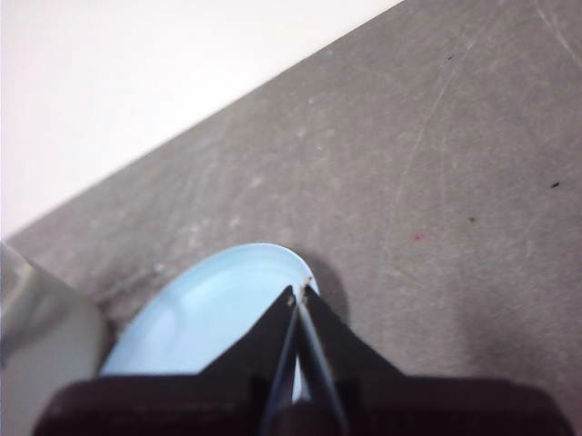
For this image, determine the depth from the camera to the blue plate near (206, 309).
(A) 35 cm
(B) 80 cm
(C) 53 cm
A
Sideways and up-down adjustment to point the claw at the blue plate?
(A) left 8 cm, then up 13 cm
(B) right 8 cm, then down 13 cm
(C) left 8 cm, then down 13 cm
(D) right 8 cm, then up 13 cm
C
